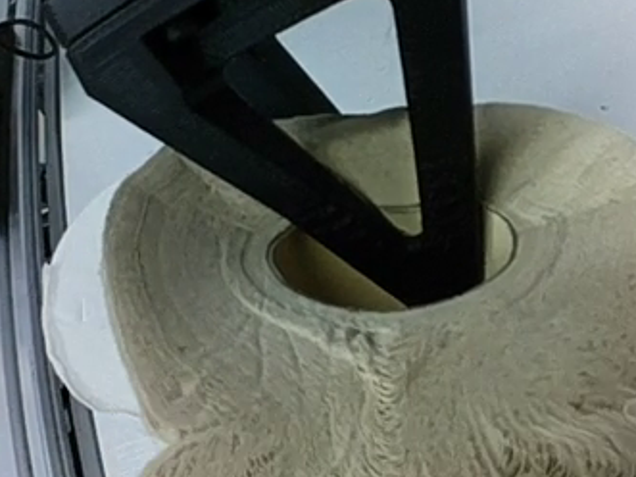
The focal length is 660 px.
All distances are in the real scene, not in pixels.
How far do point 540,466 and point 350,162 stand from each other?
73mm

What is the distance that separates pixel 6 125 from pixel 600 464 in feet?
1.478

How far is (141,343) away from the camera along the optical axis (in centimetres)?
9.7

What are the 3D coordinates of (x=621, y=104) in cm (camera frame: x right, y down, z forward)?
(18.1, -7.9, 36.1)

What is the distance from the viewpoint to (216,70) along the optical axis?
0.105 metres

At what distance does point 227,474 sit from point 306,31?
400 millimetres

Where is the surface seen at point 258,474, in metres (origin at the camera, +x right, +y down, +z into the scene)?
(-0.008, 0.029, 0.078)

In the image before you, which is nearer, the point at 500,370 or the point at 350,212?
the point at 500,370

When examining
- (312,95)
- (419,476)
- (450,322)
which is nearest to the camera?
(419,476)

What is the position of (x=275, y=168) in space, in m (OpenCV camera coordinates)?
(-0.007, -0.012, 0.111)

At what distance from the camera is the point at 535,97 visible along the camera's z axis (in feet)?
1.234

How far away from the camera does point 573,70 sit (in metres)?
0.381

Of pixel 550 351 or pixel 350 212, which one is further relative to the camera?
pixel 350 212

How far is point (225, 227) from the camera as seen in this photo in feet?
0.399

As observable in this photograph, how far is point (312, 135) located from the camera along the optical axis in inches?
5.03

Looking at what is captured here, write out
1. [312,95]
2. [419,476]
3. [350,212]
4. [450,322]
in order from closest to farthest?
1. [419,476]
2. [450,322]
3. [350,212]
4. [312,95]

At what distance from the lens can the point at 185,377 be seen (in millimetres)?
92

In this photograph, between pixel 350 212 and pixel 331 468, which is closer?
pixel 331 468

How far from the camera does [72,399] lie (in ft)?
1.103

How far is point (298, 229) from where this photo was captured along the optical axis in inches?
4.87

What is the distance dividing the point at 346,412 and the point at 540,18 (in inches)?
15.49

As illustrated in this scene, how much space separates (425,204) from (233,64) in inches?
1.88
